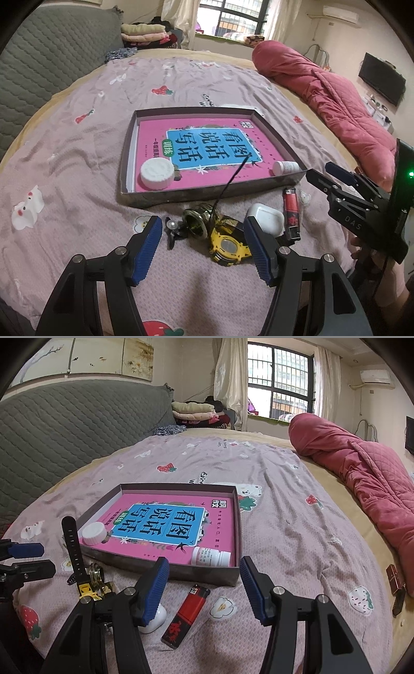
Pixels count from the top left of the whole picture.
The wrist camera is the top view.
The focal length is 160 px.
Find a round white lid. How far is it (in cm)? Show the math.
Position in the image: (157, 173)
Edges: (139, 175), (174, 172)
Span in pixels = sqrt((174 - 139)^2 + (175 - 172)^2) = 35 px
True span: about 4.9 cm
Distance from the camera = focal length * true span / span in pixels = 160 * 4.9 / 35 = 22.4 cm
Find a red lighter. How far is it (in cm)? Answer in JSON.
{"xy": [290, 209], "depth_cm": 22.9}
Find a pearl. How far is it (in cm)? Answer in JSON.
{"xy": [171, 224], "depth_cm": 18.8}
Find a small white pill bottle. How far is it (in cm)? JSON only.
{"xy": [285, 167], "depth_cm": 25.1}
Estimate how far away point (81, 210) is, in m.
0.166
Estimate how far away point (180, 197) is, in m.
0.202
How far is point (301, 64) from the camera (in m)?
0.672
